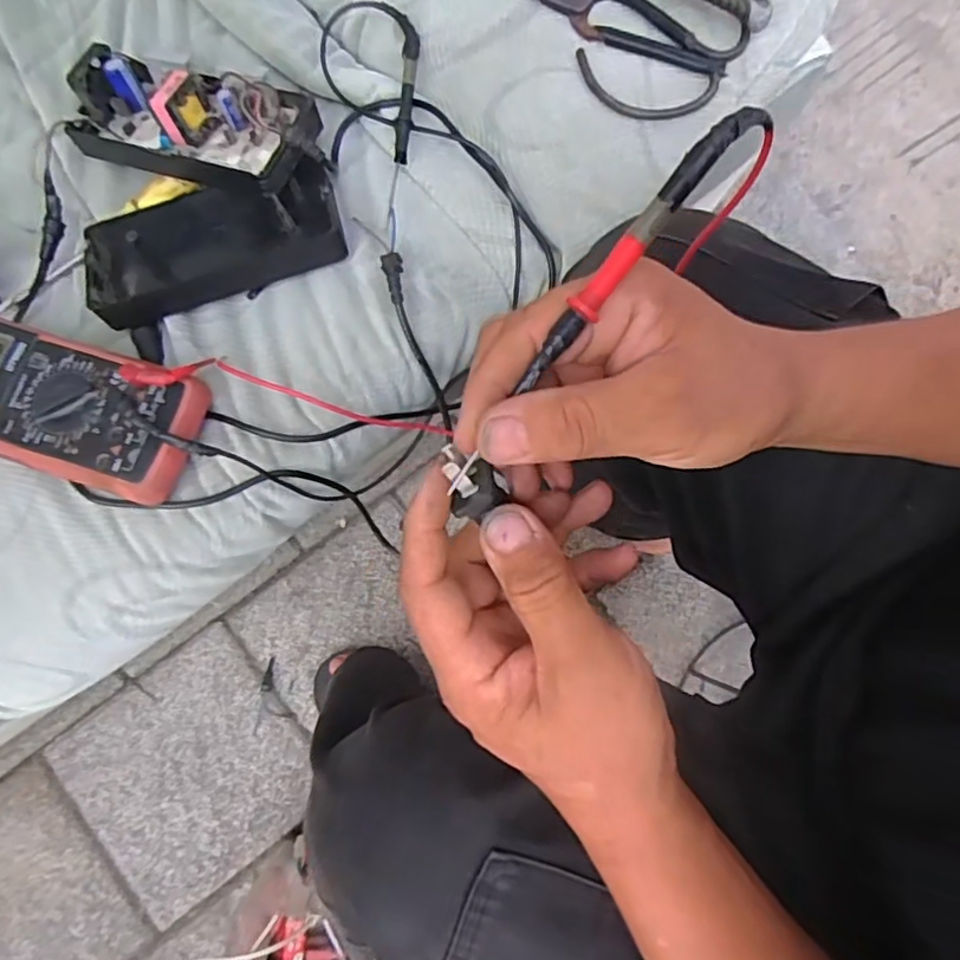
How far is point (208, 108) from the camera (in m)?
0.456
